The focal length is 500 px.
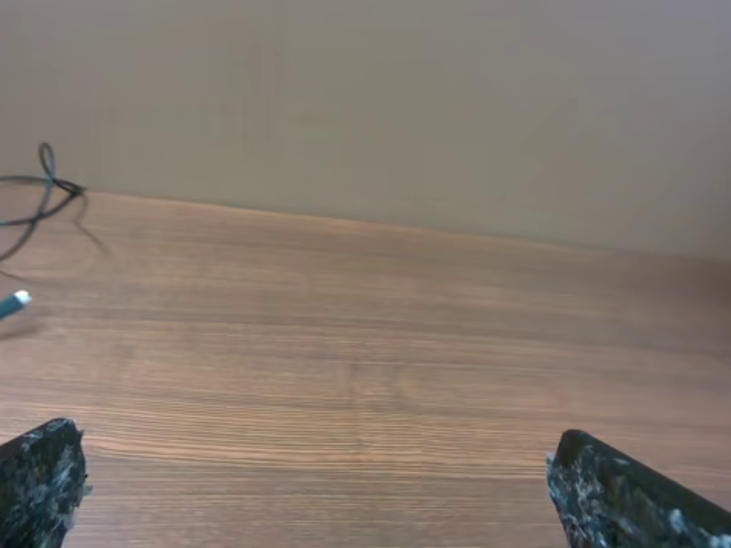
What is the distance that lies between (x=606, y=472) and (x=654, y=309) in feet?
1.875

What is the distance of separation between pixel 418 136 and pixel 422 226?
120mm

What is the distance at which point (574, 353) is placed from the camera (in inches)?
18.37

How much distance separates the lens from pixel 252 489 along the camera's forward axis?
27.5 cm

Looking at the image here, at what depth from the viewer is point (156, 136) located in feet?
1.812

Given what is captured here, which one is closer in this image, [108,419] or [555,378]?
[108,419]

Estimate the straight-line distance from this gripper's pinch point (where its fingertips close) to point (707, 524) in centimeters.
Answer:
6.0

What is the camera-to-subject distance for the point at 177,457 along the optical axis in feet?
0.924

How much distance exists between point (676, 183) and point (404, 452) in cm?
57.4

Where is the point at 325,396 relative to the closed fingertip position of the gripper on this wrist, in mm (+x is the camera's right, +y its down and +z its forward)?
(-20, 54, 257)

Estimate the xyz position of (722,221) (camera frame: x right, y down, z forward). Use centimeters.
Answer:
(49.3, -7.3, 72.0)

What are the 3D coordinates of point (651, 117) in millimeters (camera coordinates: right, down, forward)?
(345, -190, 626)

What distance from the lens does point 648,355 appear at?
19.28 inches

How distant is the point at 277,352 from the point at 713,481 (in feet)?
1.052

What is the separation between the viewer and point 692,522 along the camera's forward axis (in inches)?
2.58

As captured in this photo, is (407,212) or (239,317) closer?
(239,317)

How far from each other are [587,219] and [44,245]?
0.653m

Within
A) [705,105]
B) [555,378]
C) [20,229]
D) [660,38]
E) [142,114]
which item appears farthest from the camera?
[705,105]

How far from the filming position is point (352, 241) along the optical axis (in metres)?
0.582

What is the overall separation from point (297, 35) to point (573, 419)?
17.80 inches

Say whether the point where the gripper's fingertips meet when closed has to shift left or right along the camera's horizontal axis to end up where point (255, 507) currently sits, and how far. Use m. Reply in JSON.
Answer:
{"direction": "left", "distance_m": 0.052}

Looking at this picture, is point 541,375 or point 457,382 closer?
point 457,382

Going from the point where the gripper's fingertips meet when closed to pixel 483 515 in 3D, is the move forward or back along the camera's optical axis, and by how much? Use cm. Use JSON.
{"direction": "forward", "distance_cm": 20.0}

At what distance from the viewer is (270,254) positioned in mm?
515

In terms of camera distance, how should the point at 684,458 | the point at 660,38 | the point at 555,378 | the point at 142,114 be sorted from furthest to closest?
the point at 660,38 → the point at 142,114 → the point at 555,378 → the point at 684,458

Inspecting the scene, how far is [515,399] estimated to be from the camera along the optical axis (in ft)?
1.288

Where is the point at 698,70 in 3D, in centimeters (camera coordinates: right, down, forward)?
(38.6, -23.7, 60.4)
